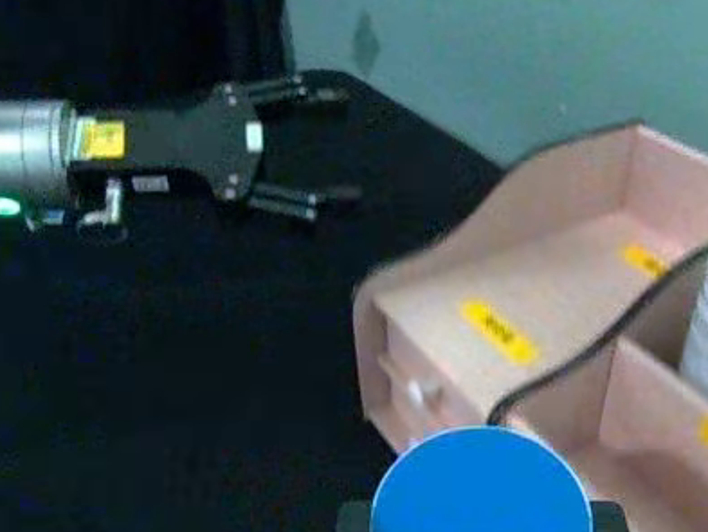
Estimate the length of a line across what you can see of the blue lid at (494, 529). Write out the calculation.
Actual size ≈ 4.6 cm
Endpoints: (372, 529), (591, 529)
Size in pixels = 591 − 372 = 219 px
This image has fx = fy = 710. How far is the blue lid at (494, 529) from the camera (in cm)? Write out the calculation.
Depth = focal length × actual size / size in pixels = 710 × 4.6 / 219 = 14.9 cm
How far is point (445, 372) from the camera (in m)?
0.31
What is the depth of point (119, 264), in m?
0.53
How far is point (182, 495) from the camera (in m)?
0.36
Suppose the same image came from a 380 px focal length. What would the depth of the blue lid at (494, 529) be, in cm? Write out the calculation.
Depth = focal length × actual size / size in pixels = 380 × 4.6 / 219 = 8.0 cm
